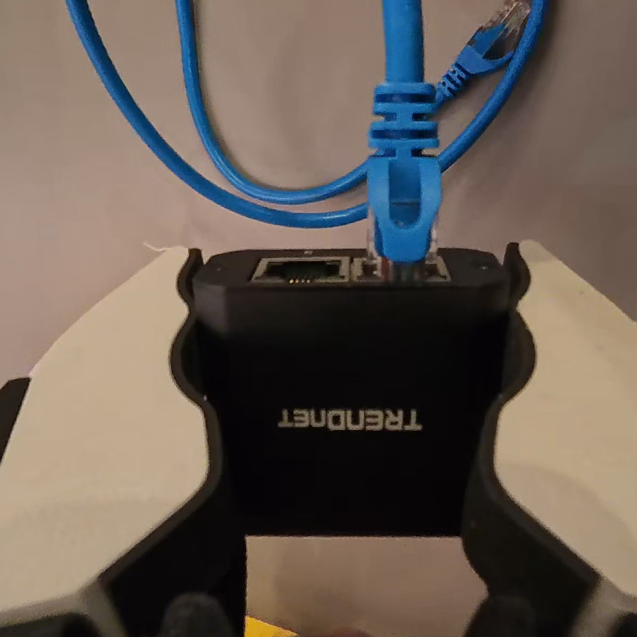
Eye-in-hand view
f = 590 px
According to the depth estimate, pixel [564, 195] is 21.6 centimeters from the camera.
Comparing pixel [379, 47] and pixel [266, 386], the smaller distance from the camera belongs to pixel [266, 386].
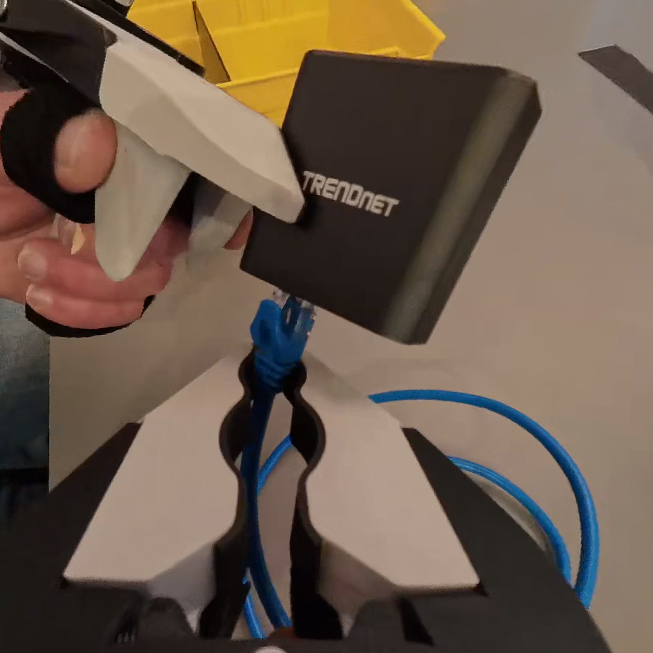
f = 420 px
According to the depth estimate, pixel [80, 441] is 24.3 centimeters from the camera.
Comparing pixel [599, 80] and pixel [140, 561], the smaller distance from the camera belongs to pixel [140, 561].
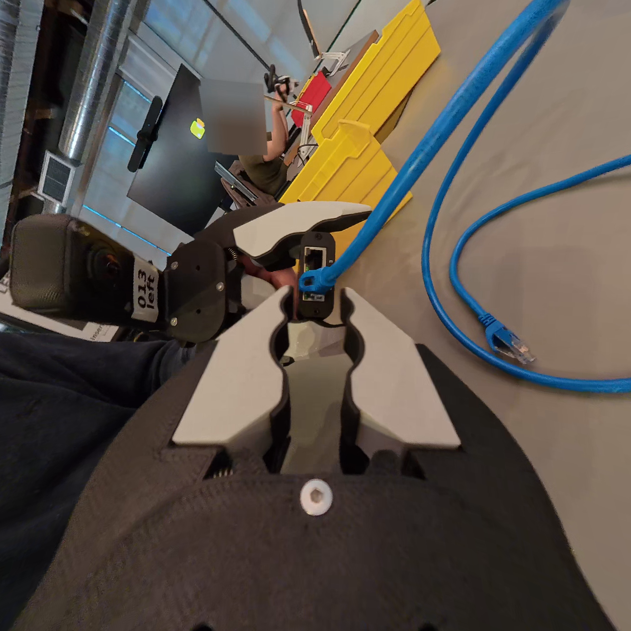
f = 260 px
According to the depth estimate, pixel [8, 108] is 238.9 centimeters from the camera.
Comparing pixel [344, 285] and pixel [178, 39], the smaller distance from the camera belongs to pixel [344, 285].
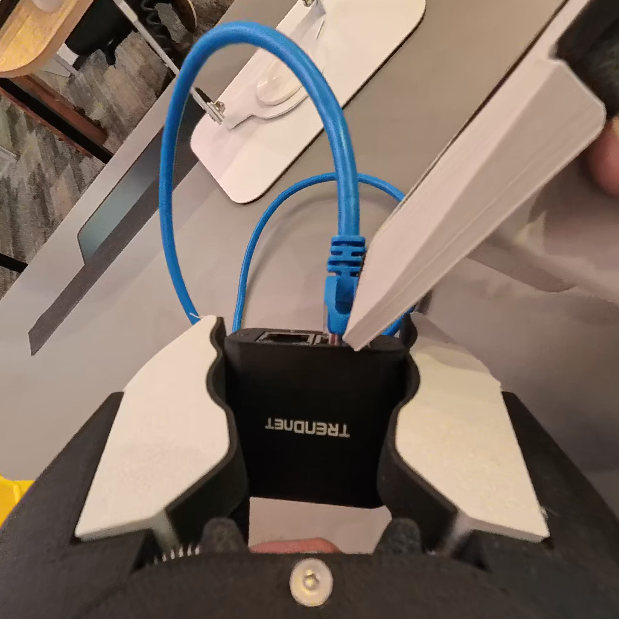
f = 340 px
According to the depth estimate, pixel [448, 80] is 26.6 centimeters from the camera.
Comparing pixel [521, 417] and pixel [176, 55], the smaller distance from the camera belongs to pixel [521, 417].
